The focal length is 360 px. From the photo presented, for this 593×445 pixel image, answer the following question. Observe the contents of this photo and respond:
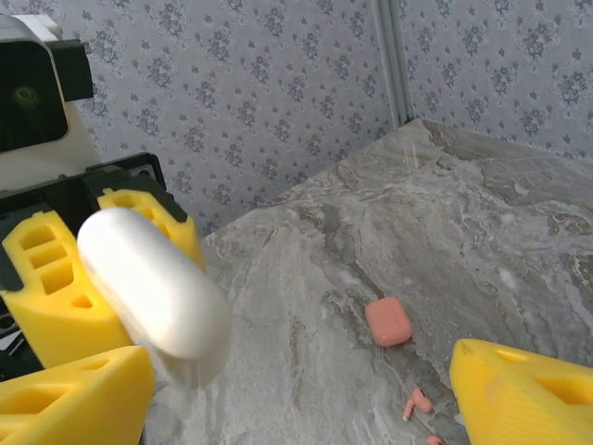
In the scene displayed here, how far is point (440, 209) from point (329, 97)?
374 millimetres

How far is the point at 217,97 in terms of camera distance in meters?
0.682

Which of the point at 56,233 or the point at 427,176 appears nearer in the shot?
the point at 56,233

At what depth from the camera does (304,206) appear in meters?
0.687

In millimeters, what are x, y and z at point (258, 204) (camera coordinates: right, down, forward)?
(-87, -42, 817)

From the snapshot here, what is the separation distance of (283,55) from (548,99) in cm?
46.5

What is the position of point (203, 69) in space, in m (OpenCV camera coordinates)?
(-0.171, -0.277, 0.651)

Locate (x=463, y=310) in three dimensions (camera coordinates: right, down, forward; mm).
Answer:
(189, 99, 410)

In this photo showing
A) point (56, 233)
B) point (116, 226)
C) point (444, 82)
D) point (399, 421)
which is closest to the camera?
point (116, 226)

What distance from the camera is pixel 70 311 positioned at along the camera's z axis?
110 mm

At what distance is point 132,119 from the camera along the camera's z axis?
0.633 meters

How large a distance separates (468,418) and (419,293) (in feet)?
1.248

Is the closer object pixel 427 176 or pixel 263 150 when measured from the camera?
pixel 427 176

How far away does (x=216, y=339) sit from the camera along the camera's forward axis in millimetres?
94

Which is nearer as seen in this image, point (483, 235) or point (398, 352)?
point (398, 352)

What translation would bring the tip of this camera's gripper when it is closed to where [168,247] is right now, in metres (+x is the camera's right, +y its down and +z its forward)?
(-0.038, -0.028, 0.011)

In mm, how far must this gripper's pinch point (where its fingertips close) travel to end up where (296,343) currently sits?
372

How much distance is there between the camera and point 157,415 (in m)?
0.430

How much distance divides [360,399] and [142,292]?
336 millimetres

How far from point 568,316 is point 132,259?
1.403 ft

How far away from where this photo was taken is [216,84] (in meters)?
0.671

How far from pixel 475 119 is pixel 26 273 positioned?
766 millimetres

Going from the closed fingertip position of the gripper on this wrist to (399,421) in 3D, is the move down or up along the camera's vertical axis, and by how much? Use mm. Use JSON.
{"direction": "down", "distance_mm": 153}

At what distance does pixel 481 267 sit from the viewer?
44.8cm

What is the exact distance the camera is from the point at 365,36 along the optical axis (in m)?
0.767

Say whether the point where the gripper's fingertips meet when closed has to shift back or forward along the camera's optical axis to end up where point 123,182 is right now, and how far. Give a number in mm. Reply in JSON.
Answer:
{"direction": "forward", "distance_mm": 68}

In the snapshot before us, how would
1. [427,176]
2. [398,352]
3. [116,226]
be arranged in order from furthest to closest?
[427,176] → [398,352] → [116,226]
